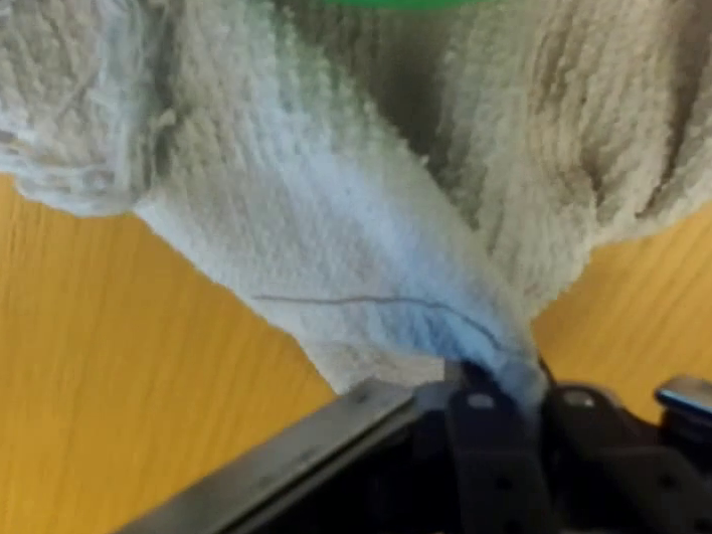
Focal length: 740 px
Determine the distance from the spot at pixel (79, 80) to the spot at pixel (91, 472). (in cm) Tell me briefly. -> Straight line: 14.9cm.
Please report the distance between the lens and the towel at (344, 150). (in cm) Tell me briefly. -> It's about 14.6cm away.
